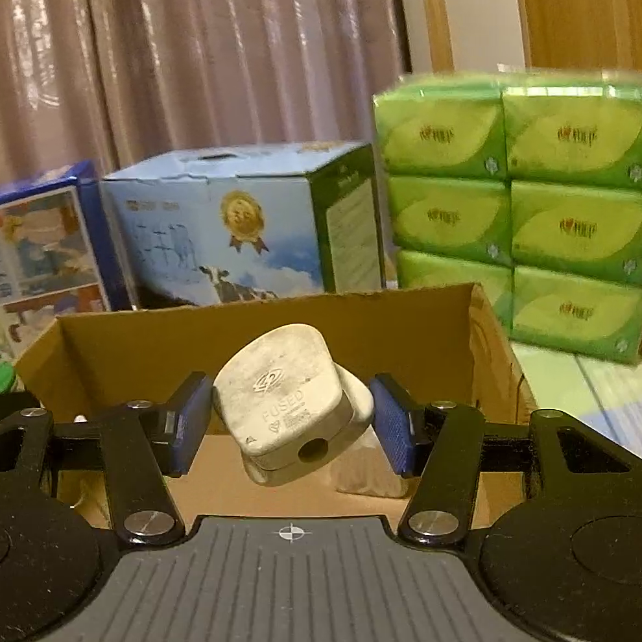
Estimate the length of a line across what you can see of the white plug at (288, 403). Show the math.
Physical size ≈ 3.5 cm
Endpoints: (235, 441), (340, 366)
Size in pixels = √((340 - 235)² + (441 - 366)²) = 129 px
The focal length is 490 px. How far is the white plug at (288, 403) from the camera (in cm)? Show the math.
Depth = focal length · physical size / size in pixels = 490 · 3.5 / 129 = 13.3 cm
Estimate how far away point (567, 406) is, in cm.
34.9
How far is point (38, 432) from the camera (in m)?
0.08
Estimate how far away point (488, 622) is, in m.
0.04
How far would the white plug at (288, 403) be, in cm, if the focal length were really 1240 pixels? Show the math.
Depth = focal length · physical size / size in pixels = 1240 · 3.5 / 129 = 33.6 cm
